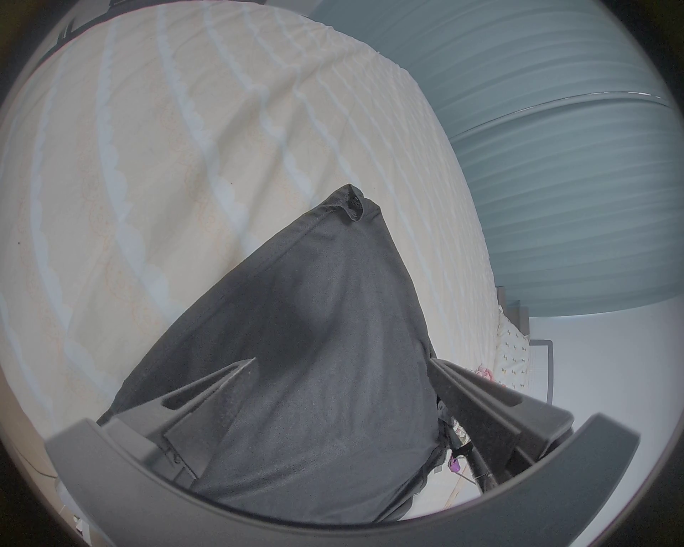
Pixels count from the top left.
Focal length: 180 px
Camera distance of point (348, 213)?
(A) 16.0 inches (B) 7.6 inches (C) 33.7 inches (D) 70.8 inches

B

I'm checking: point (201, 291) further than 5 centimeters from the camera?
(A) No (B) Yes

B

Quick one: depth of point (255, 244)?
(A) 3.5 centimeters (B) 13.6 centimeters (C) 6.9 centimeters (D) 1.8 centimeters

B

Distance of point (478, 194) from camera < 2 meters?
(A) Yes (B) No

A

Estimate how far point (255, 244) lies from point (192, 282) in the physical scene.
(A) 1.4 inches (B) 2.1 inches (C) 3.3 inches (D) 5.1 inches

B

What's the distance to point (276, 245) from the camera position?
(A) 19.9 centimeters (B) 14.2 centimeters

B

